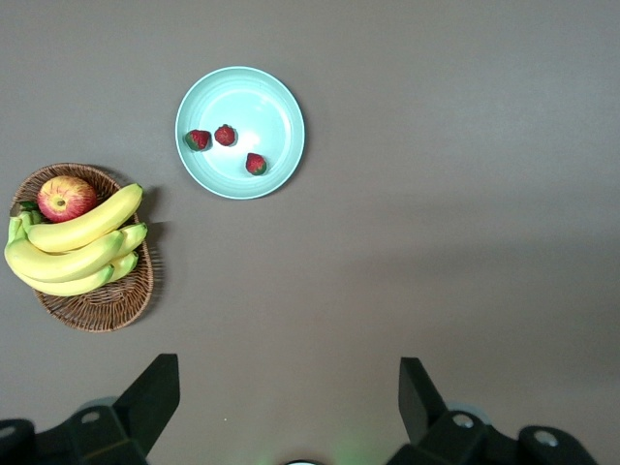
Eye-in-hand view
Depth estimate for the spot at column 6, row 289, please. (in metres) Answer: Estimated at 0.642 metres.
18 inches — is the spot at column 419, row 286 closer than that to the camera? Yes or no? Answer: no
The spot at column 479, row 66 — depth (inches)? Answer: Estimated at 22.9 inches.
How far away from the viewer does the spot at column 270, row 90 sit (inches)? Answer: It's about 22.6 inches away.
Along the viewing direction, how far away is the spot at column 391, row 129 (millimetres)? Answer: About 598 millimetres from the camera.
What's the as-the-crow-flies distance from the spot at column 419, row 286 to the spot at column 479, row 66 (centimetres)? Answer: My estimate is 36.5 centimetres.
